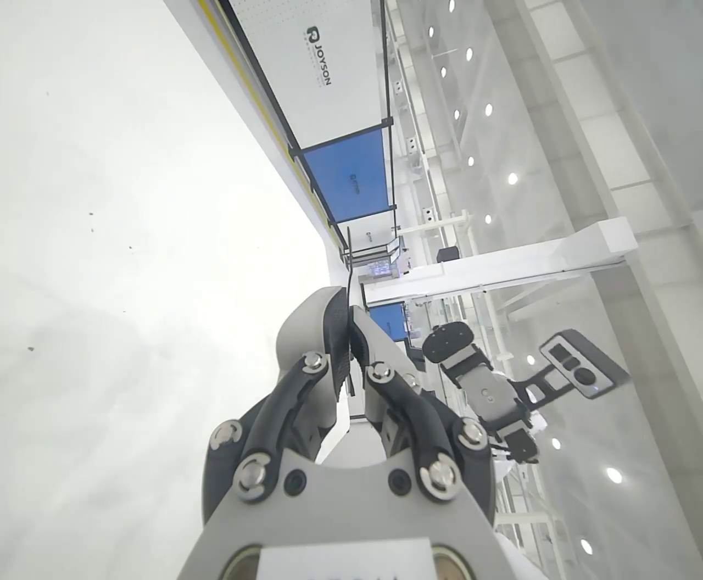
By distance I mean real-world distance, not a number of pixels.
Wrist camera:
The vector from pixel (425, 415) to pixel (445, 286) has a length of 421.8 centimeters.
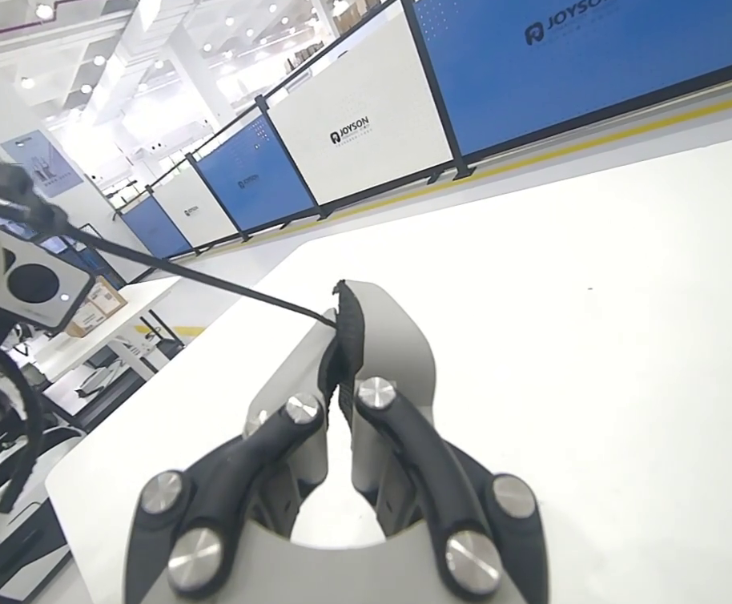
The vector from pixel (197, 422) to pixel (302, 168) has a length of 285.3 centimeters.
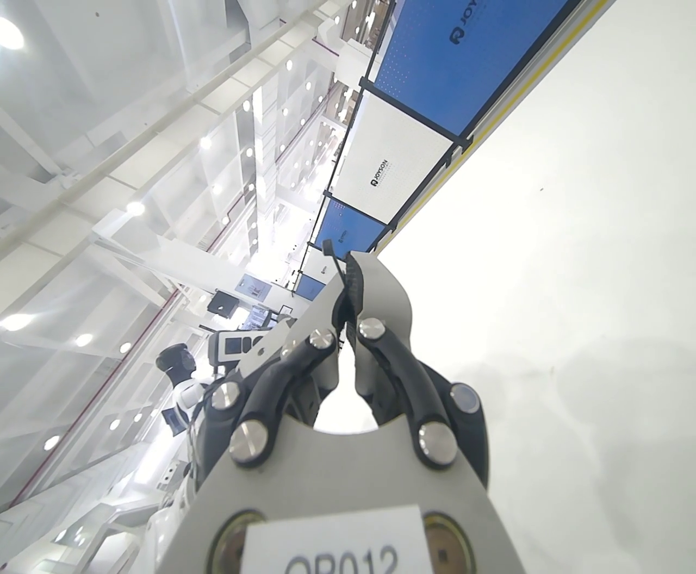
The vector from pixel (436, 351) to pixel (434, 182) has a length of 257.2 centimeters.
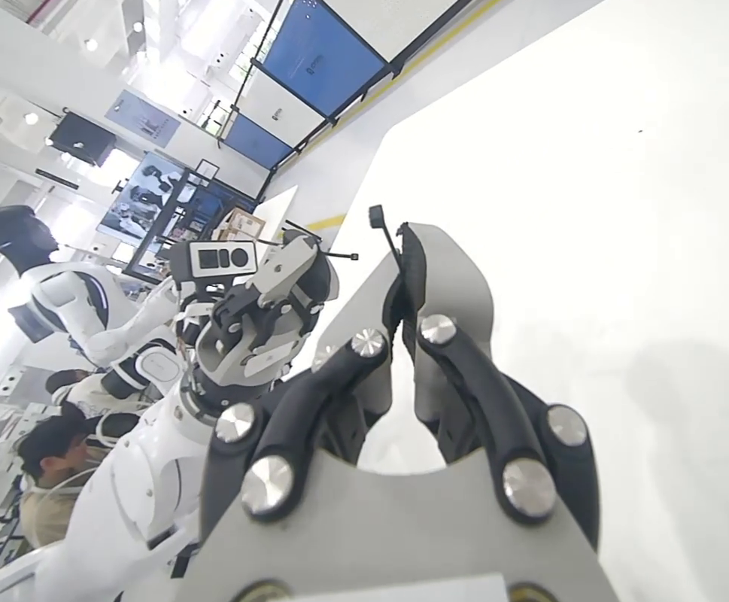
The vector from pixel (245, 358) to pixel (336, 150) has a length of 321.9 centimeters.
